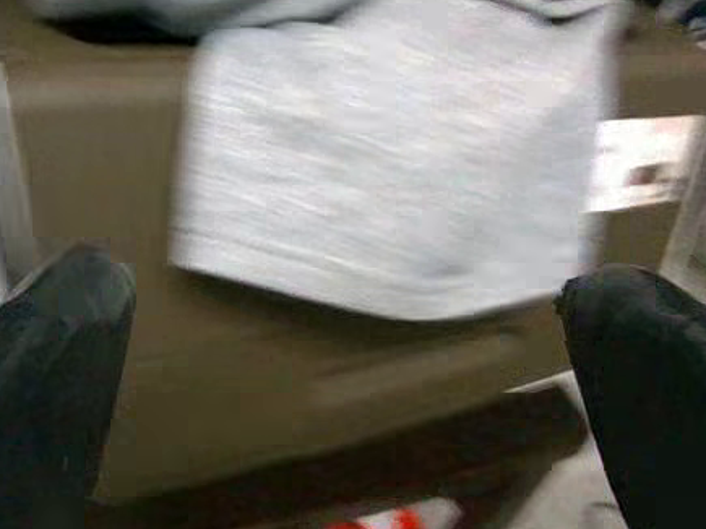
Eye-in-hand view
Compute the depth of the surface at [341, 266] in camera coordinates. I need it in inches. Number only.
9.7
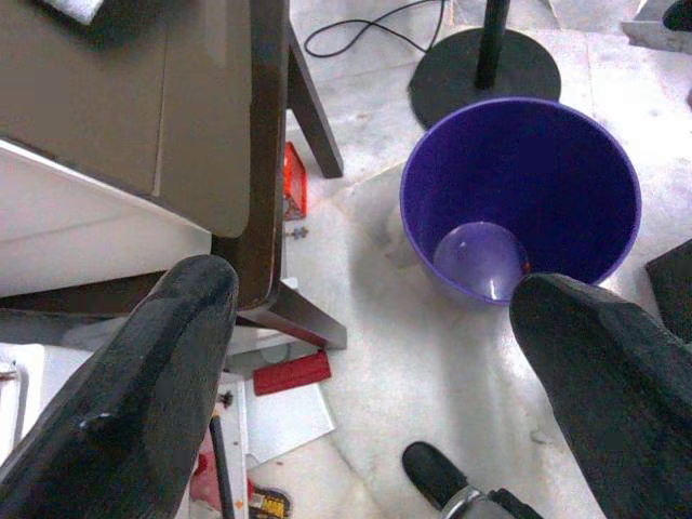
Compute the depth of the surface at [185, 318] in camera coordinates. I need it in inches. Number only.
2.8
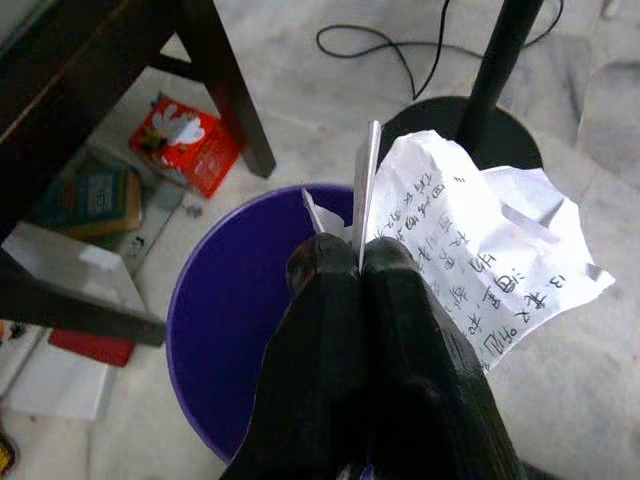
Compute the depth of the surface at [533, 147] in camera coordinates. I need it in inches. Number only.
28.5
